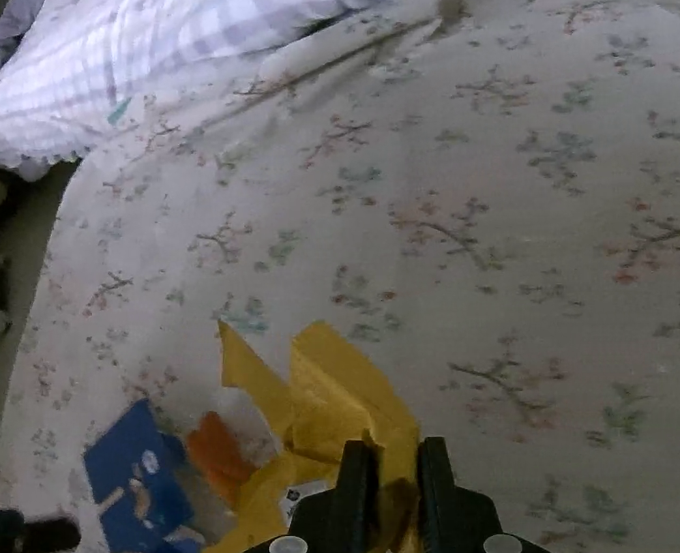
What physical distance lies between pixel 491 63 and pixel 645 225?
158 millimetres

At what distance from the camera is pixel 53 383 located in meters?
0.332

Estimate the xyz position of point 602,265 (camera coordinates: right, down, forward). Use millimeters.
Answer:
(131, -8, 189)

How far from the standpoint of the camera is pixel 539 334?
19.0cm

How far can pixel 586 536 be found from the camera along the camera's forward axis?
0.131 metres

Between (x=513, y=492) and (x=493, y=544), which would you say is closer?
(x=493, y=544)

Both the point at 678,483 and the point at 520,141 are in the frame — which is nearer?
the point at 678,483

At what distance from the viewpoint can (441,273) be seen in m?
0.227

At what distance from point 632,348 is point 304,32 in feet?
0.990

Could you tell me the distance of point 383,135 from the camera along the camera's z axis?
0.279 meters

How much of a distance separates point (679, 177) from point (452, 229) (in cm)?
14.0

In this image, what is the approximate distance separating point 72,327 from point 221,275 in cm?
18.7

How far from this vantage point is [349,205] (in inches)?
10.58

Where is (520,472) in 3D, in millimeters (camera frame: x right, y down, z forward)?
(77, 84, 161)

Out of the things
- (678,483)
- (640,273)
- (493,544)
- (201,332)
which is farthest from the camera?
(201,332)

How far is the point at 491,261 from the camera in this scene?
0.218 metres

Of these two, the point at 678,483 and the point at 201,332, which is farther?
the point at 201,332

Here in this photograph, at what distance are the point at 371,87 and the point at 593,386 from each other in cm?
25.0

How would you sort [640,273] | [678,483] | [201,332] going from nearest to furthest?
1. [678,483]
2. [640,273]
3. [201,332]

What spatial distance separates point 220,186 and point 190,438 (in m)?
0.192

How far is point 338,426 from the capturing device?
0.121 meters

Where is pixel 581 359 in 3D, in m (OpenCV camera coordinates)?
(0.111, 0.037, 0.174)

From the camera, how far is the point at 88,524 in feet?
0.797
